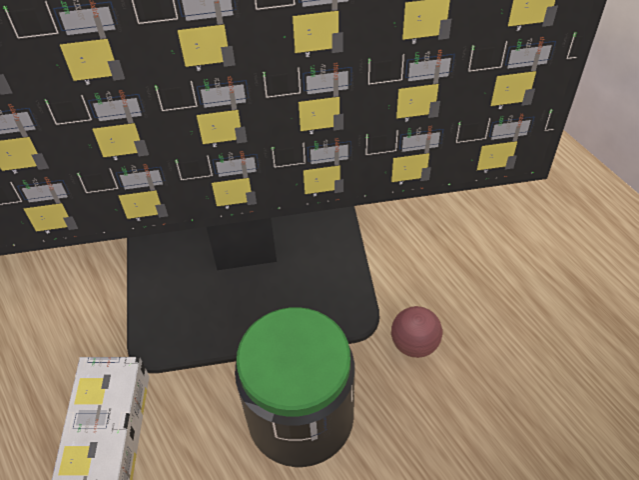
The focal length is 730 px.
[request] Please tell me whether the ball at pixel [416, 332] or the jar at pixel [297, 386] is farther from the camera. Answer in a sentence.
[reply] In this photo, of the ball at pixel [416, 332] and the jar at pixel [297, 386], the more distant one is the ball.
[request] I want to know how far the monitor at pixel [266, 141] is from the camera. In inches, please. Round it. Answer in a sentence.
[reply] Relative to the camera, the monitor at pixel [266, 141] sits at a depth of 21 inches.
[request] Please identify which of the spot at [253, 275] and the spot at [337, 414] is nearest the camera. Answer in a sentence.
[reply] Comparing the spot at [253, 275] with the spot at [337, 414], the nearer to the camera is the spot at [337, 414].
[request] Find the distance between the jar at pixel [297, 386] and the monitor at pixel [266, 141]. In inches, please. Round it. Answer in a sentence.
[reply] The real-world distance between the jar at pixel [297, 386] and the monitor at pixel [266, 141] is approximately 7 inches.
